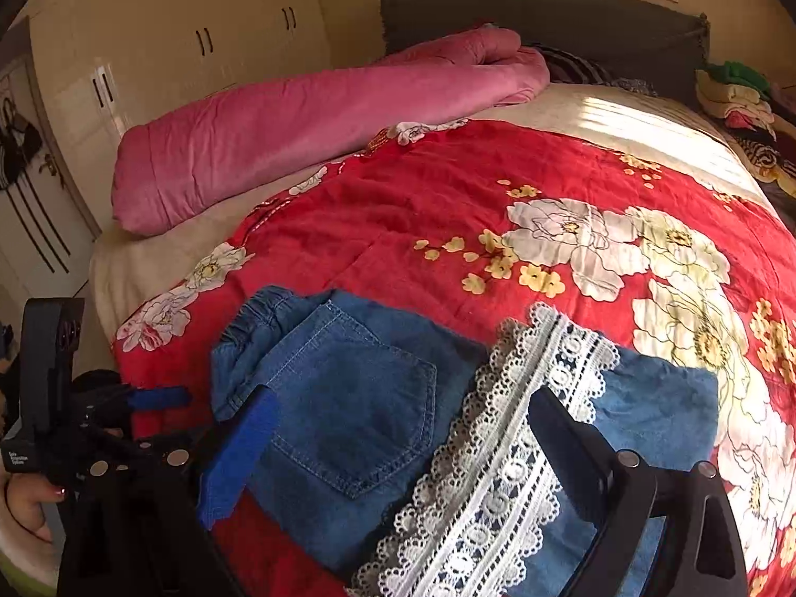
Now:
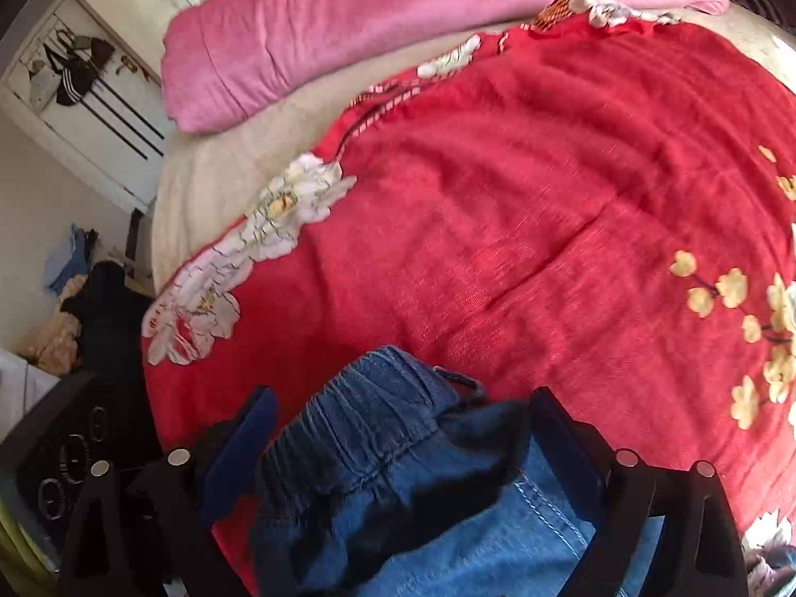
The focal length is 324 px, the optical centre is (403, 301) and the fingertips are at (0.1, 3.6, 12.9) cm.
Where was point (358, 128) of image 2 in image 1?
[255, 227]
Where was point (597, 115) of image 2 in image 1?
[378, 196]
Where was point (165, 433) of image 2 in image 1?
[137, 388]
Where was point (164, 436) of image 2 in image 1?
[137, 389]
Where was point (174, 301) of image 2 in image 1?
[142, 318]
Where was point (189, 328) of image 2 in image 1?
[156, 329]
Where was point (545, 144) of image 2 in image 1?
[352, 216]
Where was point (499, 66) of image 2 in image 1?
[332, 182]
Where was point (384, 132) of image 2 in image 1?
[270, 226]
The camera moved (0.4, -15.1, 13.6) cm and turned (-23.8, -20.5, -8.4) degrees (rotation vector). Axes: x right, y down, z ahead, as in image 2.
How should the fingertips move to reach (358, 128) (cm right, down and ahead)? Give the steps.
Match in image 1: (255, 227)
Lens distortion: too large to triangulate
Depth ~ 24.7 cm
Right of the camera ~ -3.8 cm
Down from the camera ~ -14.8 cm
Offset = (right, down, depth) - fingertips = (-3.8, -14.8, 24.7) - (0.1, 3.6, 12.9) = (-3.9, -18.4, 11.8) cm
Between the fingers? no
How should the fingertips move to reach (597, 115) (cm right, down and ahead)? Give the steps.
Match in image 1: (378, 196)
Lens distortion: too large to triangulate
Depth ~ 14.7 cm
Right of the camera ~ 11.9 cm
Down from the camera ~ -11.4 cm
Offset = (right, down, depth) - fingertips = (11.9, -11.4, 14.7) - (0.1, 3.6, 12.9) = (11.8, -15.0, 1.8) cm
Between the fingers? no
